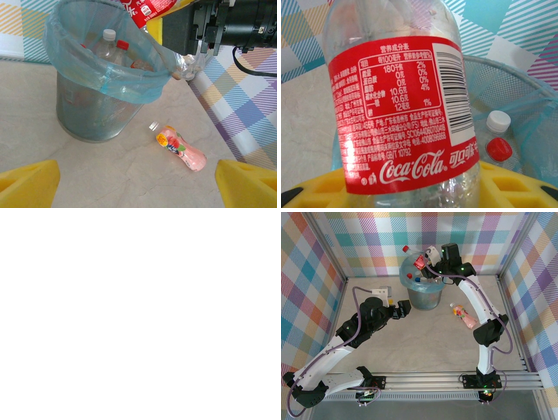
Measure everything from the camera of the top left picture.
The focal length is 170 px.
- gripper approach distance the bin near (x=93, y=110): 24.7 cm
- the bin near (x=93, y=110) lateral side vs the fingertips: left
